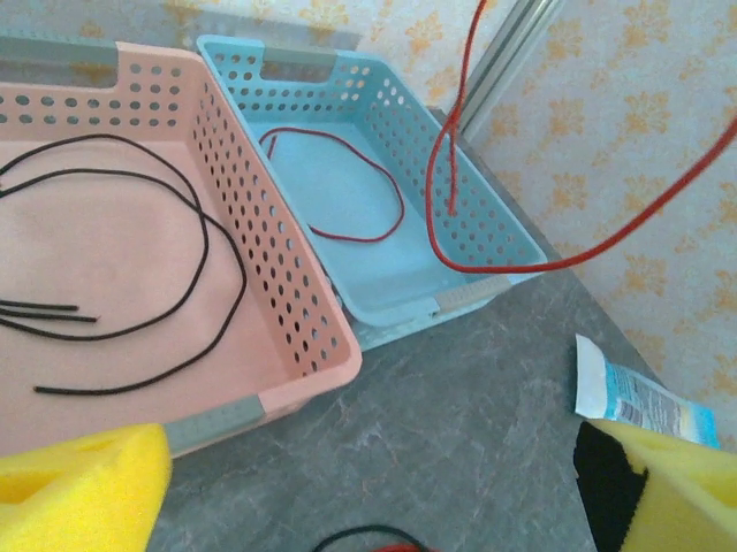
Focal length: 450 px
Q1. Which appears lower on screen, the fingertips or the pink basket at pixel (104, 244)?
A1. In the picture, the fingertips appear lower than the pink basket at pixel (104, 244).

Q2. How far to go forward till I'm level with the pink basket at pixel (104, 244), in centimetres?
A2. Roughly 22.3 cm.

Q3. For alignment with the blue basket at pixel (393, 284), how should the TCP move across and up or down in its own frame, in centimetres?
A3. The sideways and vertical offset from the gripper's axis to the blue basket at pixel (393, 284) is 2.1 cm to the right and 11.2 cm down.

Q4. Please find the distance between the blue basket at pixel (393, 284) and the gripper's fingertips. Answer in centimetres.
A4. Distance is 31.7 cm.

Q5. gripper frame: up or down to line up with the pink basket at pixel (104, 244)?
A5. For pointing at the pink basket at pixel (104, 244), the required vertical shift in gripper coordinates is down.

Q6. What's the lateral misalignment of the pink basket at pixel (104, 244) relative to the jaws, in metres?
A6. For the pink basket at pixel (104, 244): 0.187 m to the left.

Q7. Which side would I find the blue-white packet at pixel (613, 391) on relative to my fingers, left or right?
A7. From what I can see, right.

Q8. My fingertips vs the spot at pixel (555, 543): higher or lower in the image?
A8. In the image, the fingertips appear higher than the spot at pixel (555, 543).

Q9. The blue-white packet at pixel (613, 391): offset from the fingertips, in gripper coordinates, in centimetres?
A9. Measured from the fingertips in the gripper's frame, the blue-white packet at pixel (613, 391) lies 22.8 cm to the right, 20.7 cm down and 26.5 cm forward.

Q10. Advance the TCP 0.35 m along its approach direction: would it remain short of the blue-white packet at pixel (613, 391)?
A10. no

